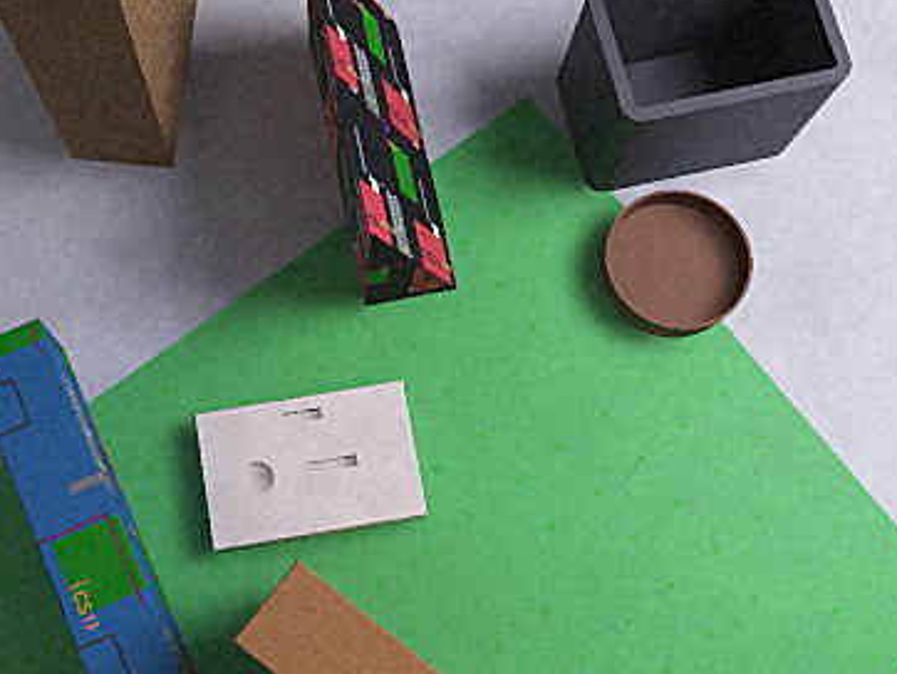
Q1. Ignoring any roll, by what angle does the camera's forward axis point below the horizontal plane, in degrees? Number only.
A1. 74

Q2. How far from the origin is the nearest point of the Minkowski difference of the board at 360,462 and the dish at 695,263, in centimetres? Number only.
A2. 11

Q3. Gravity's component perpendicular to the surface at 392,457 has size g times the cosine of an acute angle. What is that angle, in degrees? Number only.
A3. 0

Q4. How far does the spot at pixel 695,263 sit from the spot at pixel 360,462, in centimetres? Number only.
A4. 19

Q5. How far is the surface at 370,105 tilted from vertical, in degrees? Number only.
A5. 24

